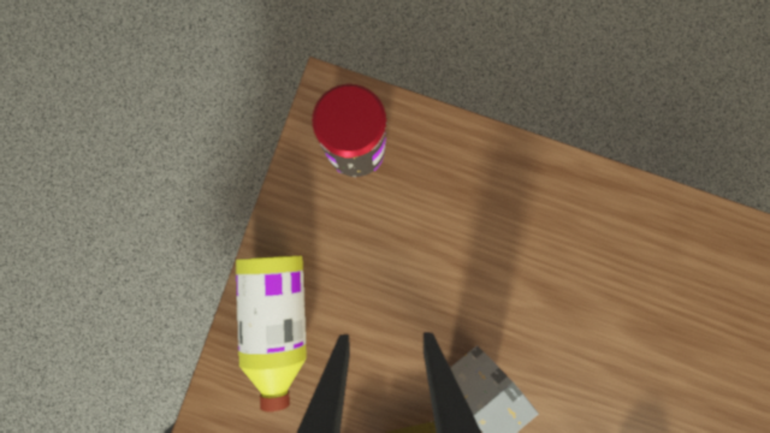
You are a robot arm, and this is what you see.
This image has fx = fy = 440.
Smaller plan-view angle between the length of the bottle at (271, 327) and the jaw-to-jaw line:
88 deg
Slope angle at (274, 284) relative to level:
21 deg
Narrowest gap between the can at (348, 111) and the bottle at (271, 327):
4 in
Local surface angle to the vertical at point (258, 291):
82 deg
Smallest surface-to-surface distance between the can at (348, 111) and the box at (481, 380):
9 in
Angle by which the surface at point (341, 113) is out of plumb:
90 deg
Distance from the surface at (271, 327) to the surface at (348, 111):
9 in
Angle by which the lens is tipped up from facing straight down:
4 deg
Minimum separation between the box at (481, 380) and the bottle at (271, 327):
6 in
